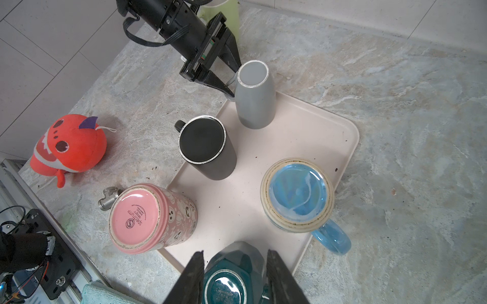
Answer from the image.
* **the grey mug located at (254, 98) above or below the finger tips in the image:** above
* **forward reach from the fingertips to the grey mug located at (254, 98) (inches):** 9.8
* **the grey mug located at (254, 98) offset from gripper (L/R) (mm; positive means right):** 38
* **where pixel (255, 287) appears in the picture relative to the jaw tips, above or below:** below
